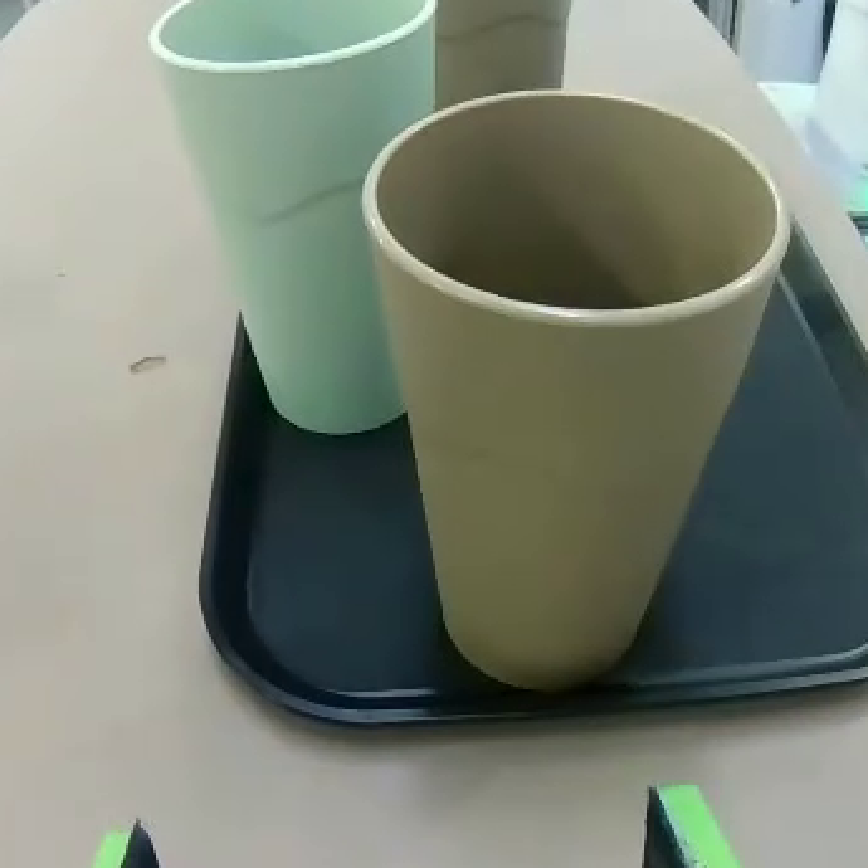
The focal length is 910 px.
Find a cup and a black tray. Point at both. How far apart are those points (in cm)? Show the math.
Cup: pixel (574, 245), depth ≈ 22.2 cm
Black tray: pixel (816, 534), depth ≈ 30.0 cm
Offset in the image plane ≈ 13.3 cm
Depth offset = 30.0 - 22.2 = 7.8 cm
Straight-line distance = sqrt(offset in the image plane^2 + depth offset^2) = sqrt(13.3^2 + 7.8^2) = 15.4 cm
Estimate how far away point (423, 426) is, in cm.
19.9
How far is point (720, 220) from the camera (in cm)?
19.2
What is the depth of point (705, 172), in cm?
19.0
